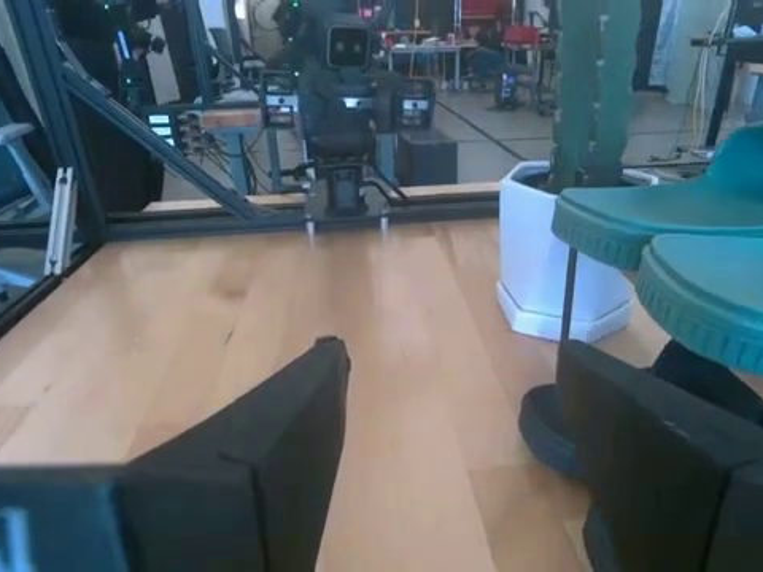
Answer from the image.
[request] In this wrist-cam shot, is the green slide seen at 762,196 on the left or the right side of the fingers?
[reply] right
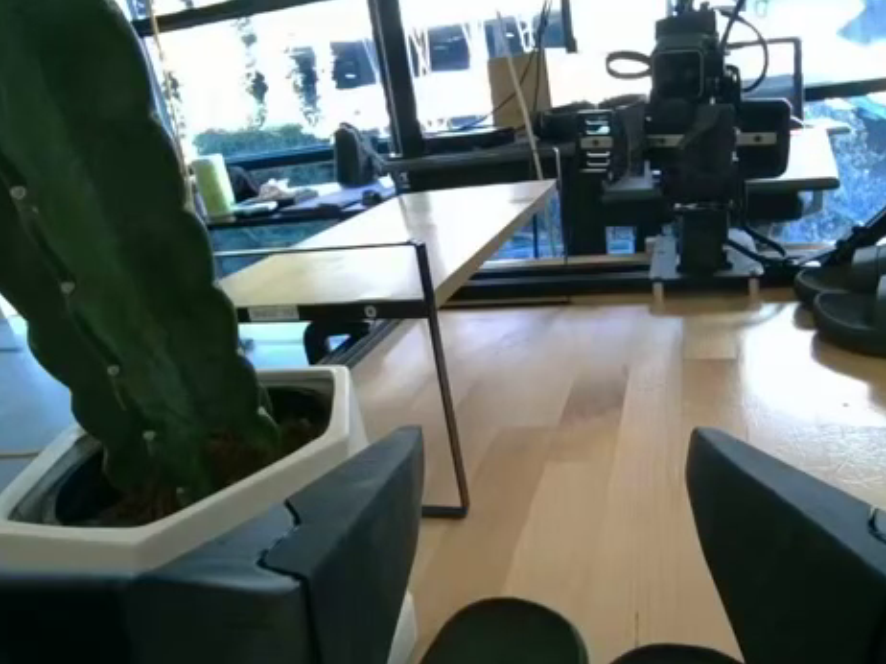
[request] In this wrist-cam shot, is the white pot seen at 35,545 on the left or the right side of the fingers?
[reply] left
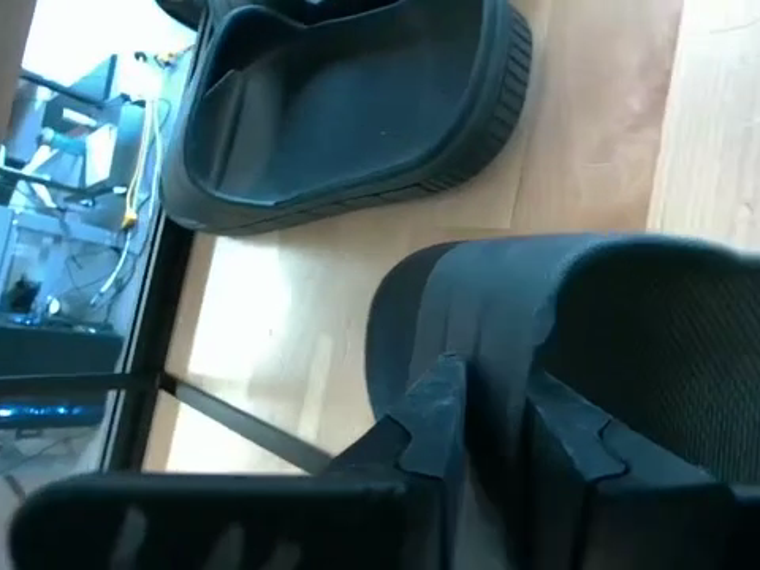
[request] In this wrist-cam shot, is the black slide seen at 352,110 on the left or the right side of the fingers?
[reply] left
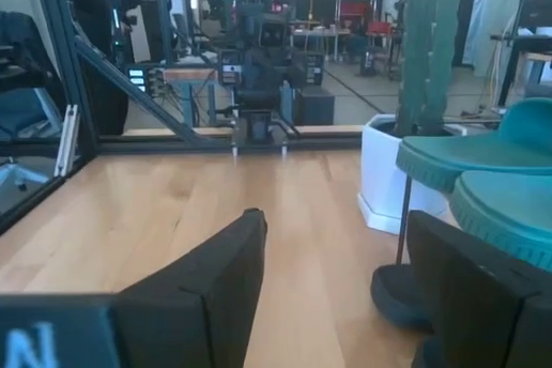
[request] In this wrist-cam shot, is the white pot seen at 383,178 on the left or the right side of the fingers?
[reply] right
